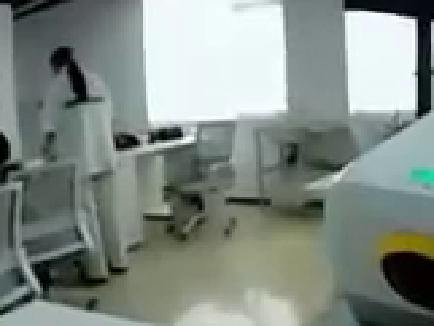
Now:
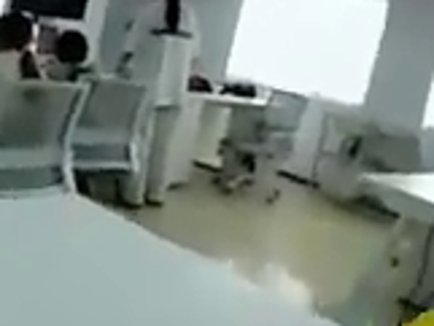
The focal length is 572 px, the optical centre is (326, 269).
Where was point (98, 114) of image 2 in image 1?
[38, 207]
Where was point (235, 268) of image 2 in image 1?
[216, 307]
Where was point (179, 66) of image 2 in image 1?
[100, 130]
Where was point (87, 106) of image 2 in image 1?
[26, 202]
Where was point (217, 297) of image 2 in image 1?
out of view
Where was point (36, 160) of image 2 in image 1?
out of view
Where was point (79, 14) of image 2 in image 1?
out of view
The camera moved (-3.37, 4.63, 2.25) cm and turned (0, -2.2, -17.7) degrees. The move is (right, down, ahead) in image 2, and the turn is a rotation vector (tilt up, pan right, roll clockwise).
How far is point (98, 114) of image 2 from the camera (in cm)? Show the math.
Same point in image 1: (38, 207)
Lens distortion: too large to triangulate
Depth by eye ≈ 272.7 cm
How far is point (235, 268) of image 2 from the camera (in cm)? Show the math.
Same point in image 1: (216, 307)
Lens distortion: small
With the camera's turn undone = (216, 307) rotated by (0, 2.2, 17.7) degrees = (232, 275)
Shift in y = 275 - 268 = 7 px, too small to triangulate
Depth by eye ≈ 315.4 cm
